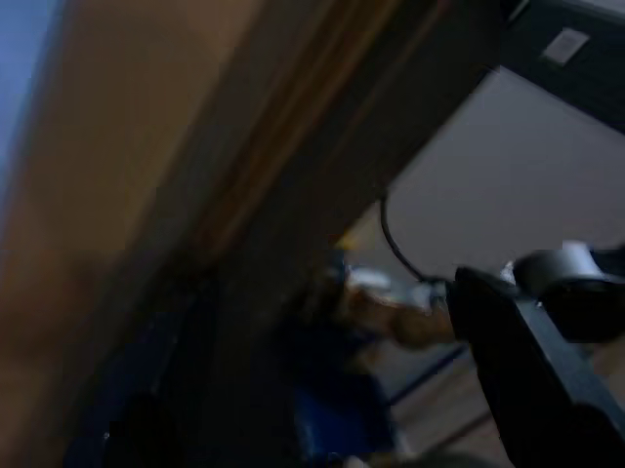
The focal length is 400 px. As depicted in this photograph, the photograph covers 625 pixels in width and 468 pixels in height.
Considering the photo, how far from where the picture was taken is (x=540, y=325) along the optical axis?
8.0 centimetres

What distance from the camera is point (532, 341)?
0.076m

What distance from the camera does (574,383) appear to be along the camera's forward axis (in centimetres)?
6.8

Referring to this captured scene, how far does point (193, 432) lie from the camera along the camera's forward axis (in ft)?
0.239

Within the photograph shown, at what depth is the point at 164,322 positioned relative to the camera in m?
0.083

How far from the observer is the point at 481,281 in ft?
0.319
